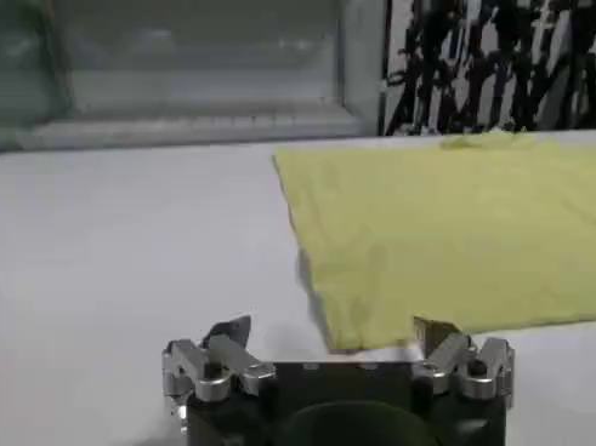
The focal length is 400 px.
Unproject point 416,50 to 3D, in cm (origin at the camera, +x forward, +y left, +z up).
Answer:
(126.2, -37.7, 54.8)

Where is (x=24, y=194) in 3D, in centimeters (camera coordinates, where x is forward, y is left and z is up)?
(47.1, 31.7, 3.3)

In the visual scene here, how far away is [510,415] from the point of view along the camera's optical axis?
0.184 meters

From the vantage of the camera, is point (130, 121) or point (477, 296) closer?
point (477, 296)

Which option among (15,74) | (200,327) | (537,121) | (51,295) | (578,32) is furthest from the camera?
(537,121)

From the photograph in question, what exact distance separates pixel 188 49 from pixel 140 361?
4.293ft

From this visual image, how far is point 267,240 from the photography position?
1.166 ft

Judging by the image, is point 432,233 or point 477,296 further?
point 432,233

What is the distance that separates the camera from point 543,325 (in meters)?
0.242

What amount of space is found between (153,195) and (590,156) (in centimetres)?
60.8

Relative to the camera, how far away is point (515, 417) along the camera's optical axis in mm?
183

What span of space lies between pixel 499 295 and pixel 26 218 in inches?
17.15

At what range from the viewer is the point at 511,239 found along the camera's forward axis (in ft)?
1.117

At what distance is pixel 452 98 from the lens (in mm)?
1133

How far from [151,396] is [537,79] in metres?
1.659

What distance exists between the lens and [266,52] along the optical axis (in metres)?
1.357

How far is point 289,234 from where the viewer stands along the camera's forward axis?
0.365 metres

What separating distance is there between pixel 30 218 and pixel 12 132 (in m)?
0.816

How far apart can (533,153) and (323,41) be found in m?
0.963

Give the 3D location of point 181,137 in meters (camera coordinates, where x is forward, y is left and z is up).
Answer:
(1.060, 0.305, 0.224)

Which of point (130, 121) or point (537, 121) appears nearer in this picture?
point (130, 121)

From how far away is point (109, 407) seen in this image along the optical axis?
0.195 m

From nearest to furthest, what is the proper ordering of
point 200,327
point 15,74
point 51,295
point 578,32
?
point 200,327, point 51,295, point 15,74, point 578,32
